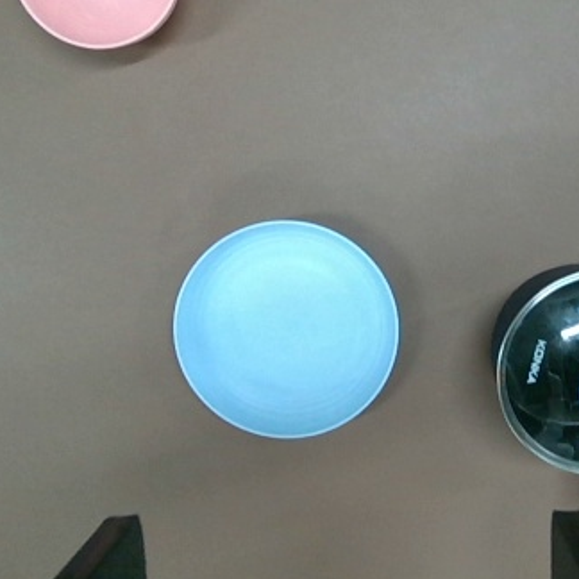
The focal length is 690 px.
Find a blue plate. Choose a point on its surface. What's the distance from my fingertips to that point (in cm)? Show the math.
Where the fingertips would meet: at (348, 526), depth ≈ 16.4 cm
Blue plate: at (288, 329), depth ≈ 63.9 cm
Ahead = object depth - fingertip depth = 63.9 - 16.4 = 47.5 cm
Right of the fingertips ≈ -8.7 cm
Down from the fingertips ≈ -0.9 cm
Total distance = √(ahead² + right² + down²) = √(47.5² + (-8.7)² + (-0.9)²) = 48.3 cm
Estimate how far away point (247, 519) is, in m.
0.668
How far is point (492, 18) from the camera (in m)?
0.605
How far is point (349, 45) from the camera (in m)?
0.609
